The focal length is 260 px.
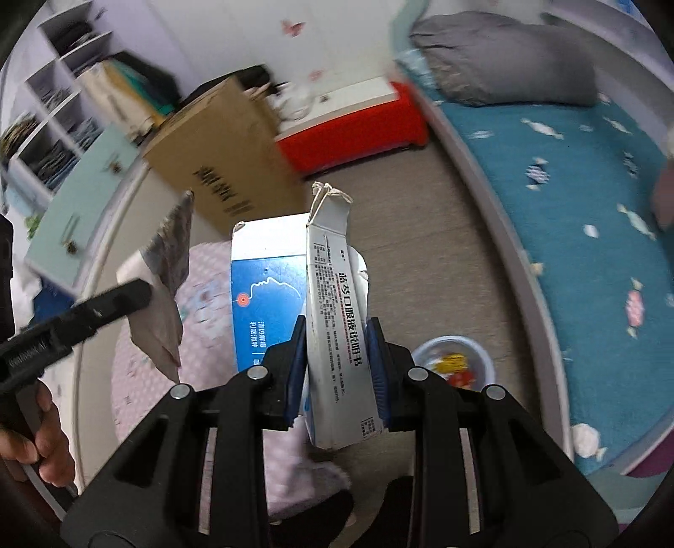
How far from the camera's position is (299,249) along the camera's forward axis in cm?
13.7

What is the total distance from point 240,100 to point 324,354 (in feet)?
3.845

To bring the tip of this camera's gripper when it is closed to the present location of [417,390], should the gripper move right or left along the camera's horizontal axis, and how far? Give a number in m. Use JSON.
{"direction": "right", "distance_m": 0.023}

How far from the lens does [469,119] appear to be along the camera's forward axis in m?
0.792

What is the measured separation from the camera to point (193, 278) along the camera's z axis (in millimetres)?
448

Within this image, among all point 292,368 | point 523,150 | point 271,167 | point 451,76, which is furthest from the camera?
point 271,167

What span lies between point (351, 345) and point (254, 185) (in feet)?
3.638

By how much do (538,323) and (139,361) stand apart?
922mm

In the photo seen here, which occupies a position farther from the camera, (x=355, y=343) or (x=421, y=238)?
(x=421, y=238)

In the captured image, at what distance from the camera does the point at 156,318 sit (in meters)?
0.129

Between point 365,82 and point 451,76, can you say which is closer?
point 451,76

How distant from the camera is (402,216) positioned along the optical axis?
1205mm

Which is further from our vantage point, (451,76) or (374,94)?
(374,94)

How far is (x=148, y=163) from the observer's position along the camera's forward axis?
84.3cm

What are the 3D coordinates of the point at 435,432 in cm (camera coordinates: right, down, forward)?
(2.4, 4.3, 5.1)

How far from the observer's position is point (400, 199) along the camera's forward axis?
1.258 metres

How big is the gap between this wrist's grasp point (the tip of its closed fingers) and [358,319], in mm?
14

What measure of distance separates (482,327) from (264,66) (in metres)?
1.699

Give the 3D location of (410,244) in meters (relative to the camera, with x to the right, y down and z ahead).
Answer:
(0.313, -0.069, 1.122)

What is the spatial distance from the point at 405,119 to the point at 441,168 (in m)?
0.326

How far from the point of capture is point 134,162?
888 millimetres

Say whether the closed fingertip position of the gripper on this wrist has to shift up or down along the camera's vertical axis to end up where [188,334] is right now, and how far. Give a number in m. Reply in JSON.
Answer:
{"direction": "down", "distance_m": 0.093}

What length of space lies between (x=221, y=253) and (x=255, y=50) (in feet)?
4.378

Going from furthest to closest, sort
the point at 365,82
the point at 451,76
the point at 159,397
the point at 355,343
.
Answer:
the point at 365,82 > the point at 451,76 > the point at 159,397 > the point at 355,343

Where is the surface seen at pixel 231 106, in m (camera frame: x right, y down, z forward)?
(-0.431, -0.615, 0.846)

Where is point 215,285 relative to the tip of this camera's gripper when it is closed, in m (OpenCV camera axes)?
(-0.216, 0.008, 0.287)

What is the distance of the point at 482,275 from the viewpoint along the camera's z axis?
93.4cm
